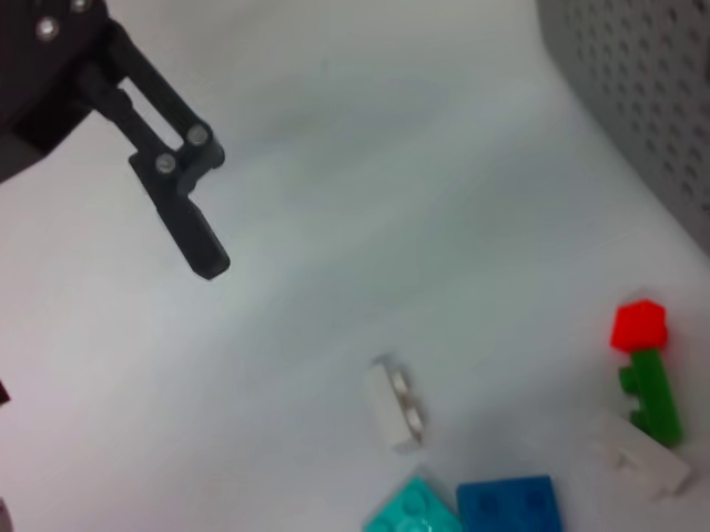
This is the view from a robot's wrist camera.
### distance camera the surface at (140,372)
Approx. 31.2 cm.

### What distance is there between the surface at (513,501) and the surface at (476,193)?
Approx. 13.1 cm.

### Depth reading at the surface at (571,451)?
Approx. 24.1 cm.

